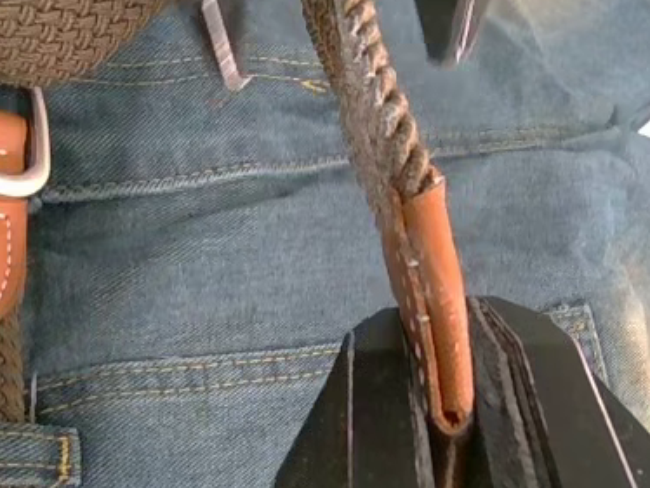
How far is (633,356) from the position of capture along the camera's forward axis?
10.82 inches

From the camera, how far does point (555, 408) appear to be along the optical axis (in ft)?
0.216

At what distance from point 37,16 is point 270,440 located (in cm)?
11.9

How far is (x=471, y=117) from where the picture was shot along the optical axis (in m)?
0.287

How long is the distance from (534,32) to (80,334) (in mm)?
275

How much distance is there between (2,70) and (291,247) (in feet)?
0.301

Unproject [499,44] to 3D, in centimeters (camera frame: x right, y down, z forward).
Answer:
(8.3, -9.4, 32.3)

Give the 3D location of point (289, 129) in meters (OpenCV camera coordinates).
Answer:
(-0.011, -0.038, 0.232)

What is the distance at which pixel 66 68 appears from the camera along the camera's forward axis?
170 mm

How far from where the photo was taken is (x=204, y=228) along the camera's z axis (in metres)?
0.202

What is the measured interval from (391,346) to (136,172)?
139 mm

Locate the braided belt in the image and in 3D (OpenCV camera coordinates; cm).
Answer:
(350, 33), at (0.3, -2.6, 8.8)

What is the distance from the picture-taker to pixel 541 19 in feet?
1.171

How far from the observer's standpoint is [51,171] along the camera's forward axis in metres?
0.183

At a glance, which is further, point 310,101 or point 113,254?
point 310,101

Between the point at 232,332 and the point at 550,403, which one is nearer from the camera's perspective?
the point at 550,403

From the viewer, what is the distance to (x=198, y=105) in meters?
0.217

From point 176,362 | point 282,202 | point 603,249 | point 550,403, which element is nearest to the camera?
point 550,403
